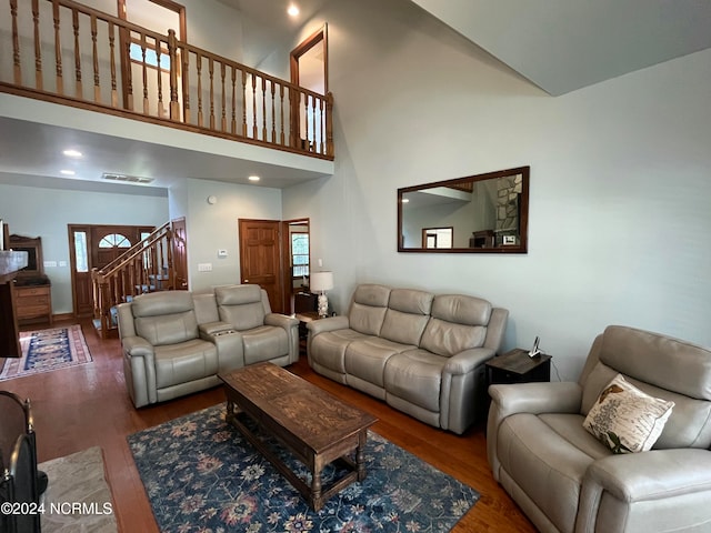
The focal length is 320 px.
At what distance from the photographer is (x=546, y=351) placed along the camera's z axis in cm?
295

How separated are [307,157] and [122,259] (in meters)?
4.82

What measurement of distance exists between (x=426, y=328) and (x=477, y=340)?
57cm

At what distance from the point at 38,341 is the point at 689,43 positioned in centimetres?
825

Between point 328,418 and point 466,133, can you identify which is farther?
point 466,133

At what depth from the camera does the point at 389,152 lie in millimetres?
4199

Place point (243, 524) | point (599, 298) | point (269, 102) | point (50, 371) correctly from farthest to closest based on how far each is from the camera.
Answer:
1. point (269, 102)
2. point (50, 371)
3. point (599, 298)
4. point (243, 524)

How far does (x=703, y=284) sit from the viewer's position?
87.0 inches

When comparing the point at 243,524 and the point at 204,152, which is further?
the point at 204,152

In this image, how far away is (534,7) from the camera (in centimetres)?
189

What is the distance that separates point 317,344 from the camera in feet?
12.4

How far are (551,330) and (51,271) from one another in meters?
8.73

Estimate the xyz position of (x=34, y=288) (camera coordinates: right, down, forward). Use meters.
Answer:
(-5.96, 0.40, 6.04)

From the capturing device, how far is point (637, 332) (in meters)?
2.03

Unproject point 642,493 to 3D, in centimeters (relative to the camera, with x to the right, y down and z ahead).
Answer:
(117, 92, 132)

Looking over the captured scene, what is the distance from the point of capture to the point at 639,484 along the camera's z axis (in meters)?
1.33

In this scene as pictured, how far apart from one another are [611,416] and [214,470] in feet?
8.16

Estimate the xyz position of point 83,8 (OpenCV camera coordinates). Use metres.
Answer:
(-2.46, -2.34, 2.94)

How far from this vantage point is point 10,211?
6137 millimetres

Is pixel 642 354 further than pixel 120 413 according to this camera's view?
No

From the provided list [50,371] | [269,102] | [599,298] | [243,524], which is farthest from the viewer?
[269,102]

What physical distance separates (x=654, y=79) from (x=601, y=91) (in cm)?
31

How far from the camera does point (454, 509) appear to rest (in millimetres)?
1912
